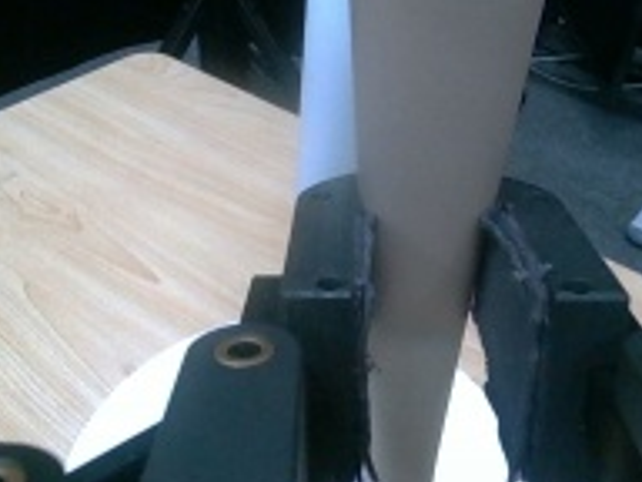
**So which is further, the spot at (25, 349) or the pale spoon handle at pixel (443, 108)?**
the spot at (25, 349)

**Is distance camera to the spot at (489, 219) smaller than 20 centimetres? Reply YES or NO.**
YES

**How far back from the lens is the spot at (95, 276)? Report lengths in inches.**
17.2 inches

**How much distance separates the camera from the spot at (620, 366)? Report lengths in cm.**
7.2 centimetres

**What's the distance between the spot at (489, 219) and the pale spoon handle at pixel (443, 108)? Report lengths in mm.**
17 millimetres

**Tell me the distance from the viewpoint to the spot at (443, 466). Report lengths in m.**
0.337 metres

